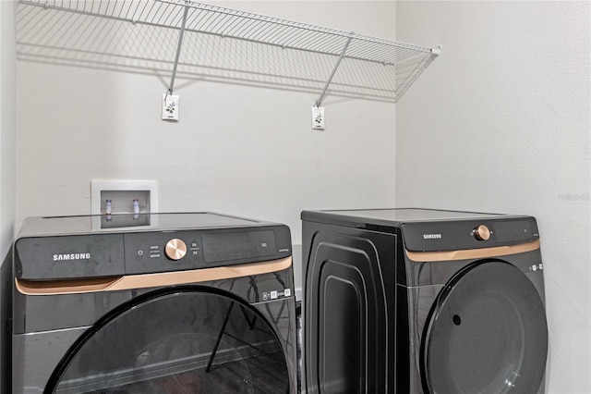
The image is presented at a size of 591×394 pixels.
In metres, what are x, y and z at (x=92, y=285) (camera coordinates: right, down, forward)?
(-0.41, 0.18, 0.91)

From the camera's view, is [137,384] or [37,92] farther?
[37,92]

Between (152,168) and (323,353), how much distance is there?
958mm

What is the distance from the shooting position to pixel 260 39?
190 centimetres

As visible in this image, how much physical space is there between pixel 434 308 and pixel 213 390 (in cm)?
65

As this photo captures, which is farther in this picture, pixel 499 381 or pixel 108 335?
pixel 499 381

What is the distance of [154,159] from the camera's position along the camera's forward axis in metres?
1.69

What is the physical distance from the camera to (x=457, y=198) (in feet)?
6.17

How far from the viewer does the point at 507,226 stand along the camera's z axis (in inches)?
56.5

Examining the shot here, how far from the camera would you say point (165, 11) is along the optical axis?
1.69 m

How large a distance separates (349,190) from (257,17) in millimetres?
913

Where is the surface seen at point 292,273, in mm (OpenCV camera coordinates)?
(-8, 199, 1157)

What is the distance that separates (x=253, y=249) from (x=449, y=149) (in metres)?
1.18

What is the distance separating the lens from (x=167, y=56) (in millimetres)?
1706

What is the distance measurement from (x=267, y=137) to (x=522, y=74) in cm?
101

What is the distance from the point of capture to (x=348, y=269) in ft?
5.05

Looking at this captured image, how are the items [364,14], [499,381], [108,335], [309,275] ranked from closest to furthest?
[108,335] → [499,381] → [309,275] → [364,14]

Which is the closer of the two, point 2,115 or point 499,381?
point 2,115

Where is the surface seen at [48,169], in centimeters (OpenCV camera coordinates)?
(-84, -9, 152)

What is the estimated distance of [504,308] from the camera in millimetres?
1395

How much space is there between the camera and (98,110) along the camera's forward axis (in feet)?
5.25

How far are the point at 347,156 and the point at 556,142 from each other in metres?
0.90

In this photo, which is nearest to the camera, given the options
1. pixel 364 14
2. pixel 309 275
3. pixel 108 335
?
pixel 108 335
